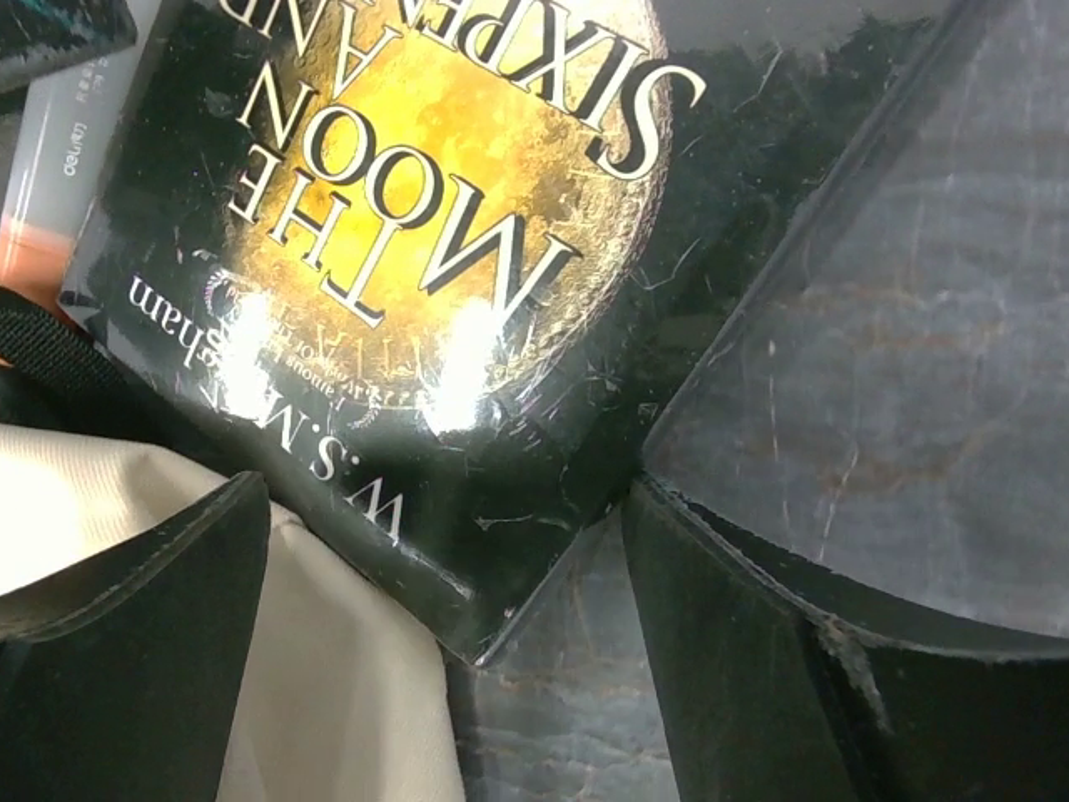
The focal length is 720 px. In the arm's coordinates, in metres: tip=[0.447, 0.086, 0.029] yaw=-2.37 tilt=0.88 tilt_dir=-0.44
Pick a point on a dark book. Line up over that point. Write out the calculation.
Dark book: pixel (448, 208)
Where the gripper would land: (450, 482)
Gap right in the picture ≈ 0.001 m
Gap up in the picture ≈ 0.057 m
Picture right, in the arm's axes = (cos(yaw), sin(yaw)) = (cos(-2.37), sin(-2.37)) = (-0.717, -0.697)
Picture up, in the arm's axes = (-sin(yaw), cos(yaw)) = (0.697, -0.717)
Move = gap right × picture right + gap up × picture up = 0.001 × (-0.717, -0.697) + 0.057 × (0.697, -0.717) = (0.039, -0.042) m
Goal = tip + move = (0.447, 0.086) + (0.039, -0.042) = (0.486, 0.044) m
Length of the move = √(0.039² + (-0.042)²) = 0.057 m
Lined up before the move (within 0.02 m)? 0.057 ≥ 0.02, so no
